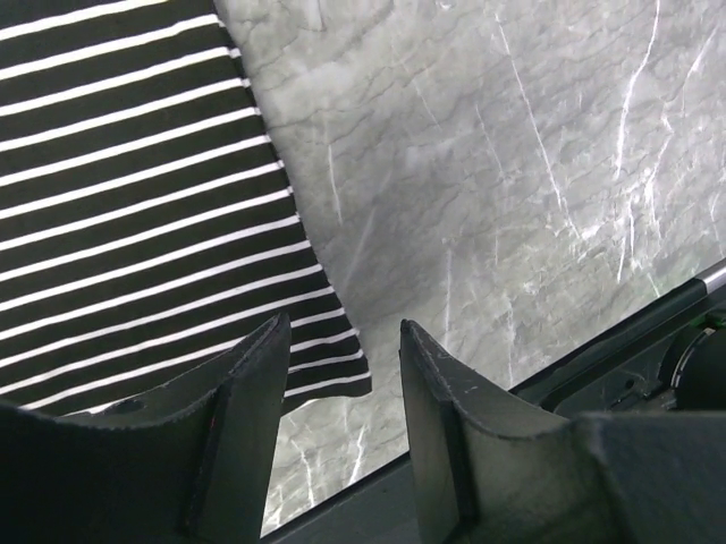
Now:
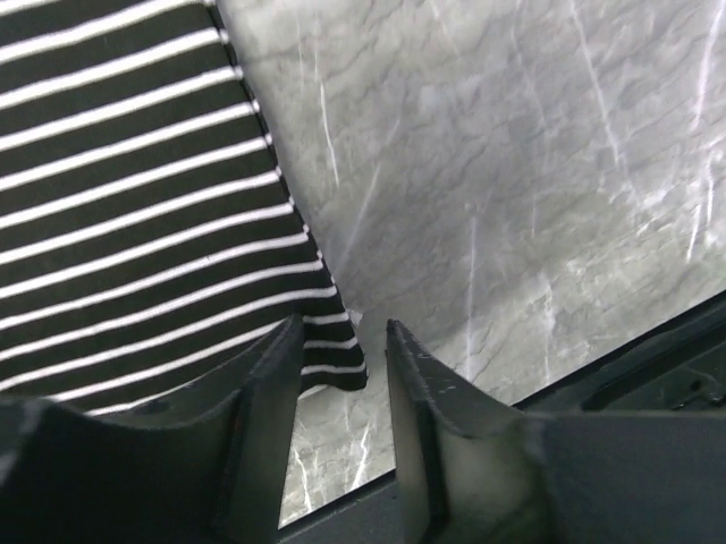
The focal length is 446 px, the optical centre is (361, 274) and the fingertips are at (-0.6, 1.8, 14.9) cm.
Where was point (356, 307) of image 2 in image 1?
[355, 325]
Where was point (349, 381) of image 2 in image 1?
[357, 388]
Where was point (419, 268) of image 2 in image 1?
[406, 291]
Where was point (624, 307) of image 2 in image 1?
[570, 320]
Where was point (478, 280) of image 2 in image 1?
[453, 300]
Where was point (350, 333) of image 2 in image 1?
[357, 346]
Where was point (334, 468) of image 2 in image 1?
[334, 466]
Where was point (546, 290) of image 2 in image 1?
[508, 308]
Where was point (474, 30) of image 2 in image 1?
[448, 104]
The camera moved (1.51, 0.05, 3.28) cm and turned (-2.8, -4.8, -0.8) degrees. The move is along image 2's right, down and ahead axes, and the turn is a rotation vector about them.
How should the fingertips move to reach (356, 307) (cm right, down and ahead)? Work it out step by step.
Same point in image 1: (355, 325)
Lens distortion: small
Without the rotation = (355, 325) rotated by (2.8, 4.8, 0.8) degrees = (392, 303)
Shift in x = 392 - 356 = 36 px
Pixels from centre = 392 - 361 = 31 px
Depth = (focal length * move right - pixels from centre * move ahead) / shift = (446 * 1.51 - 31 * 3.28) / 36 = (673.46 - 101.68) / 36 = 571.78 / 36 = 15.9 cm
Right of the camera = (x - centre x) * depth / focal length = (356 - 361) * 15.9 / 446 = -0.2 cm
Down from the camera = (y - centre y) * depth / focal length = (307 - 274) * 15.9 / 446 = 1.2 cm
Offset = (right, down, depth) - fingertips = (-0.2, 1.2, 15.9) - (-0.6, 1.8, 14.9) = (0.4, -0.6, 1.0) cm
Would closing now pinch that exact spot? maybe
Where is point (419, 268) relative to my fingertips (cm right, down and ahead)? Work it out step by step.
Same point in image 1: (406, 291)
Lens distortion: small
Without the rotation = (406, 291) rotated by (2.8, 4.8, 0.8) degrees = (444, 270)
Shift in x = 444 - 419 = 25 px
Pixels from centre = 444 - 361 = 83 px
Depth = (focal length * move right - pixels from centre * move ahead) / shift = (446 * 1.51 - 83 * 3.28) / 25 = (673.46 - 272.24) / 25 = 401.22 / 25 = 16.0 cm
Right of the camera = (x - centre x) * depth / focal length = (419 - 361) * 16.0 / 446 = 2.1 cm
Down from the camera = (y - centre y) * depth / focal length = (268 - 274) * 16.0 / 446 = -0.2 cm
Offset = (right, down, depth) - fingertips = (2.1, -0.2, 16.0) - (-0.6, 1.8, 14.9) = (2.7, -2.0, 1.1) cm
Would closing now pinch that exact spot? no
